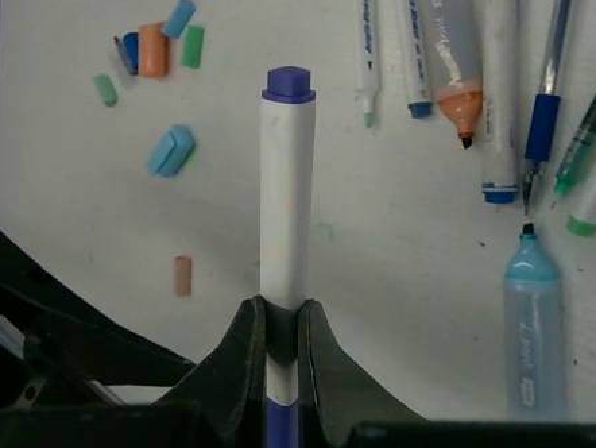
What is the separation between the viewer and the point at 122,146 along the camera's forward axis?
46.7cm

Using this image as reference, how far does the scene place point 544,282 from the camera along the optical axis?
0.774 feet

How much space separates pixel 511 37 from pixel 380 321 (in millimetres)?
165

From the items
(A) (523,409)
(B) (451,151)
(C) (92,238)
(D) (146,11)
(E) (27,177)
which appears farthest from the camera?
(E) (27,177)

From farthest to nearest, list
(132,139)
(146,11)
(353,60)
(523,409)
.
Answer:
1. (132,139)
2. (146,11)
3. (353,60)
4. (523,409)

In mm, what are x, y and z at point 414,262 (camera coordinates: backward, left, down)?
(-290, -63, 21)

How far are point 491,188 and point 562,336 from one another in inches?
2.93

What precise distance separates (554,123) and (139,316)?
37.1cm

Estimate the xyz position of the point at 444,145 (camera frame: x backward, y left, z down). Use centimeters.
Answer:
(-27.2, -7.5, -4.1)

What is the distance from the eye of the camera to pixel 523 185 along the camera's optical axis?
24.4 centimetres

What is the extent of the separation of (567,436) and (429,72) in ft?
0.837

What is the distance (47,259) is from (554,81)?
0.538 metres

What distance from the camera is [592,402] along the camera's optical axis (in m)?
0.239

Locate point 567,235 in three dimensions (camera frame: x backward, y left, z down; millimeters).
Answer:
(-238, -120, 5)

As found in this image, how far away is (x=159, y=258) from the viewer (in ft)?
1.456

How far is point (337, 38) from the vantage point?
1.012 feet

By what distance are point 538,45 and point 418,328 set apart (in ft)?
0.506

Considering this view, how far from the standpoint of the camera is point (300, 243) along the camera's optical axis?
0.424ft

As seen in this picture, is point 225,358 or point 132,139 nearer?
point 225,358

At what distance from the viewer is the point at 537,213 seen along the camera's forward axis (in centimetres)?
24.5

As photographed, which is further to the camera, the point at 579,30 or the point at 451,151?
the point at 451,151

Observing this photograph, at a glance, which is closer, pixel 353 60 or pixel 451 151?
pixel 451 151

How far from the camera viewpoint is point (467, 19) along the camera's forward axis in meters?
0.248
